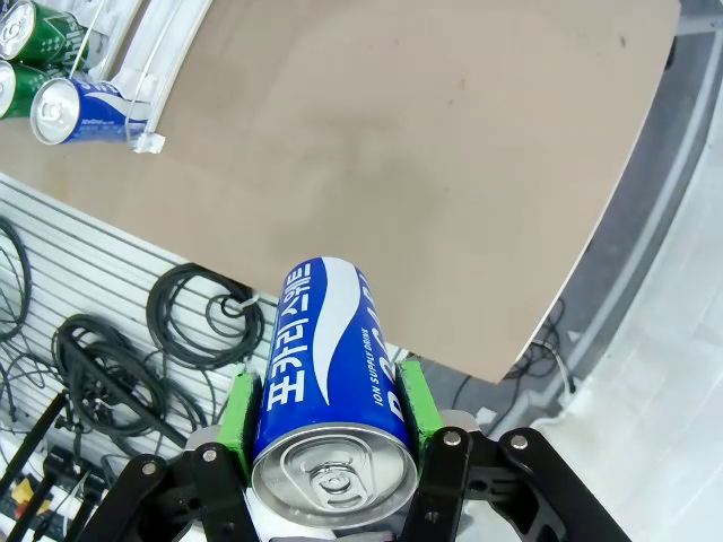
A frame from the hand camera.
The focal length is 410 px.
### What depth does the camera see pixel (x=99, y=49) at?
Pixel (x=99, y=49) sits about 31.9 cm away.

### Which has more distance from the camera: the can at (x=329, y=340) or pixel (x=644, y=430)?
Farther: pixel (x=644, y=430)

